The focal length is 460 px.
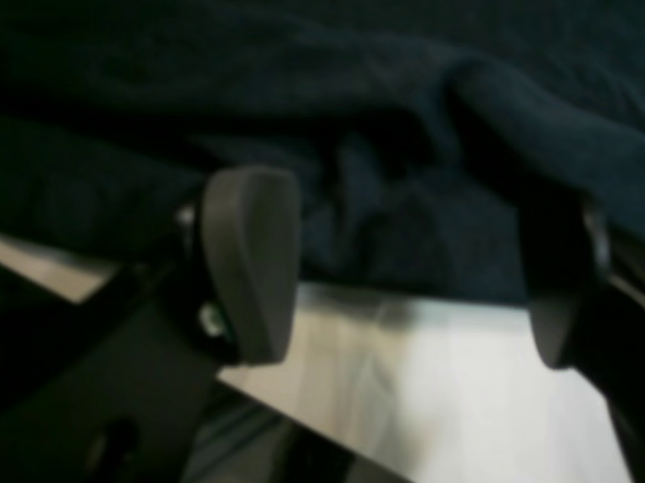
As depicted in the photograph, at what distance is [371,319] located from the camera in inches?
6.09

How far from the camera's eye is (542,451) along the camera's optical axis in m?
0.136

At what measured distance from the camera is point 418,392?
0.149m

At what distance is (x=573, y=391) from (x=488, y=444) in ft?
0.107

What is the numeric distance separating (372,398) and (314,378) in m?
0.021

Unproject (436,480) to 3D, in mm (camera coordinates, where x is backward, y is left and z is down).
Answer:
(-145, -37, 78)

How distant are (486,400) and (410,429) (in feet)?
0.088

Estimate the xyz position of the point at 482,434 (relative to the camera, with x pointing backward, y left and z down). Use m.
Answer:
(-0.143, -0.052, 0.063)

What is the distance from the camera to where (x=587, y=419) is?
133mm

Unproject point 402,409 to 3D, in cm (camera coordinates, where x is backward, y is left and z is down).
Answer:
(-15.0, -2.7, 5.6)

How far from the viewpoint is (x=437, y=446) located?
14.6 centimetres

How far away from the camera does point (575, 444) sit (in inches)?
5.25

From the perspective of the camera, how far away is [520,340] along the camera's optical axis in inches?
5.52

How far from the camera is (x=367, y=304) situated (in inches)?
6.11

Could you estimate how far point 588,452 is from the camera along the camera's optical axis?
13.2 cm

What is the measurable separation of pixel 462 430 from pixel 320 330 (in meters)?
0.058
